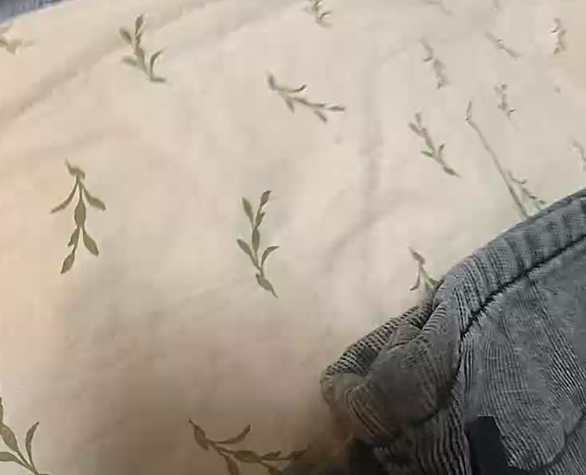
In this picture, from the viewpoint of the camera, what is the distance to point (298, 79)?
0.617 ft

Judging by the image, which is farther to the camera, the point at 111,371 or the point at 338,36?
the point at 338,36

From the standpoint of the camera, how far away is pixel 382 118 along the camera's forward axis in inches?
7.79

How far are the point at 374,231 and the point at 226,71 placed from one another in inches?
3.18

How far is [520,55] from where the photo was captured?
0.265 metres

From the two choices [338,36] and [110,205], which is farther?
[338,36]

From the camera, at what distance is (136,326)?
0.127 metres

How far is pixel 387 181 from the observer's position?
0.605 feet

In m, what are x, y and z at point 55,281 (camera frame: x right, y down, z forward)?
(-0.065, 0.009, 0.123)

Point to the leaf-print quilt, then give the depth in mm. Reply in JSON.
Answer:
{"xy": [142, 258], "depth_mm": 135}

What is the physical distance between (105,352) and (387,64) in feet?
0.555

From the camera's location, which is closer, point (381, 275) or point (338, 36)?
point (381, 275)

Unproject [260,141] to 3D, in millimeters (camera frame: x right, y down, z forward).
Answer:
(-12, -33, 168)

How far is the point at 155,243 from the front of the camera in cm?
13.8

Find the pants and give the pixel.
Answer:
[581, 335]

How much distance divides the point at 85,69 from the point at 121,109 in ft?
0.075

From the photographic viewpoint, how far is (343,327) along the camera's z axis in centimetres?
15.1

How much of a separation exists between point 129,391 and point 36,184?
0.065 meters

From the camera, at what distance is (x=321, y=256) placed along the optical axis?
159 mm
